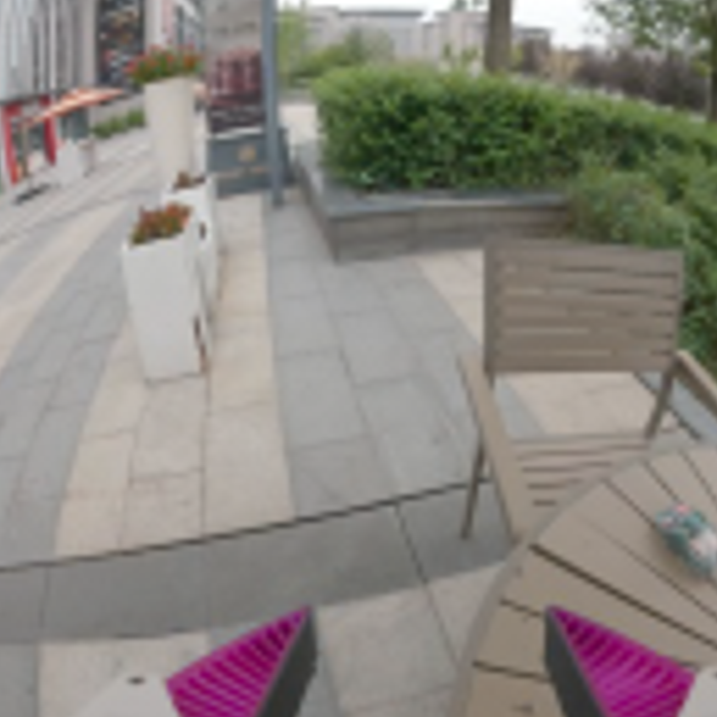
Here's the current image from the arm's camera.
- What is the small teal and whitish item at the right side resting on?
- The round slatted table
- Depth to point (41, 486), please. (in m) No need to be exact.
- About 1.6m from the camera.
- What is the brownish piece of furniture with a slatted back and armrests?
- It is an outdoor armchair.
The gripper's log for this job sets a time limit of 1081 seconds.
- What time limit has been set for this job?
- The time limit for this job is 1081 seconds.
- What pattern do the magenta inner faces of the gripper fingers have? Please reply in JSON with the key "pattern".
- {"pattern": "ridged stripes"}
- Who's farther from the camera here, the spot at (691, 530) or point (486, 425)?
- The farther one is point (486, 425).
